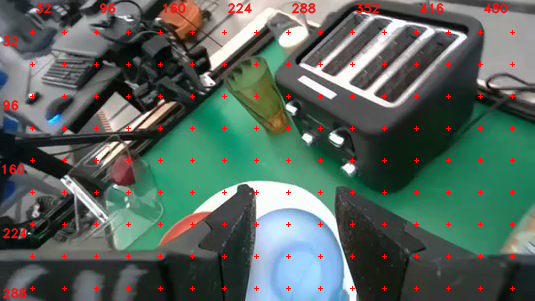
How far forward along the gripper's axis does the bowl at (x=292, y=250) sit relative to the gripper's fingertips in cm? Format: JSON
{"value_cm": 27.0}
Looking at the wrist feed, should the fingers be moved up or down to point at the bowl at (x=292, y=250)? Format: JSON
{"value": "down"}
